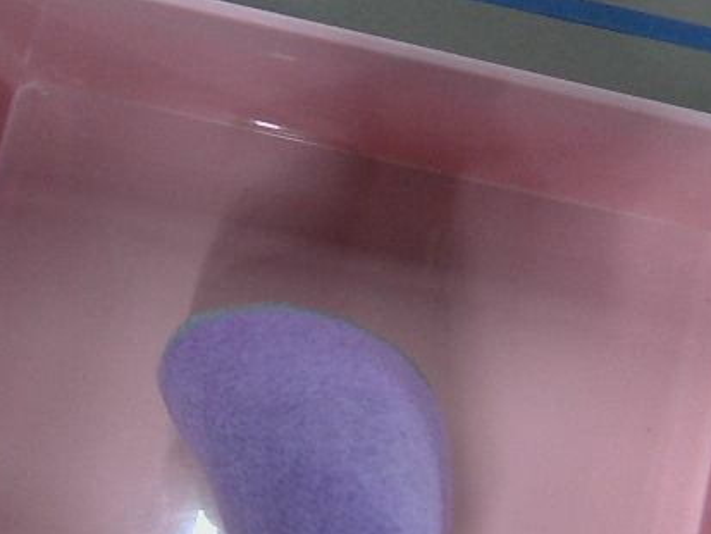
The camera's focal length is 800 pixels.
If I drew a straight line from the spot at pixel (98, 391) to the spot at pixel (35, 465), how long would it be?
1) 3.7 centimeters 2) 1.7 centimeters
1)
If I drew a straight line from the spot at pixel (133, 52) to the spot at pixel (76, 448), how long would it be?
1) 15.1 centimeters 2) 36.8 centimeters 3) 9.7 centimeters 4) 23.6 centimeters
1)
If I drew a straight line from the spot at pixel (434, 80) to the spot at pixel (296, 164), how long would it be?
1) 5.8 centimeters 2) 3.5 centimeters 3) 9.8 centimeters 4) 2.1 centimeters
3)
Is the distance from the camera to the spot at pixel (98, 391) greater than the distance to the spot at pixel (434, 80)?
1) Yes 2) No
1)
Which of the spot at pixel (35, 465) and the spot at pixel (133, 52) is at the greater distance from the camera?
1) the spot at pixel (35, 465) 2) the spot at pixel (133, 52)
1)
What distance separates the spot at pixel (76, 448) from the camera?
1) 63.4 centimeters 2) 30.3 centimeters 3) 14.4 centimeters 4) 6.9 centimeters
2)
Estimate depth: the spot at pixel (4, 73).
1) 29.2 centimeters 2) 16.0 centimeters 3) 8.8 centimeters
1)
